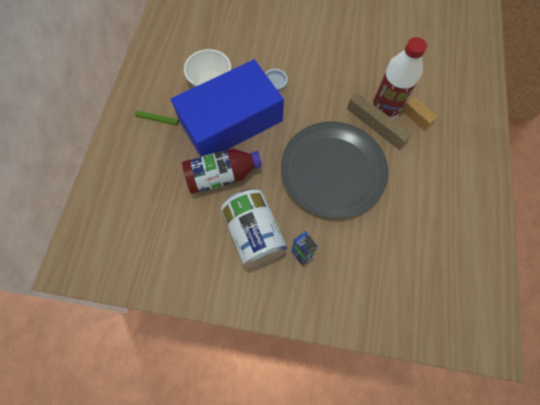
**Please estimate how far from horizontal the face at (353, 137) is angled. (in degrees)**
20

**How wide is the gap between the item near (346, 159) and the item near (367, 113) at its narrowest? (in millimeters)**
24

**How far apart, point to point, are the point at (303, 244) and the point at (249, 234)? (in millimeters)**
82

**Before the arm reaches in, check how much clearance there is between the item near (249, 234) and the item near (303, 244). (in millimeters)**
8

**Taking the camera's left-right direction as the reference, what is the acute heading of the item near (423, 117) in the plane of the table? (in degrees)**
51

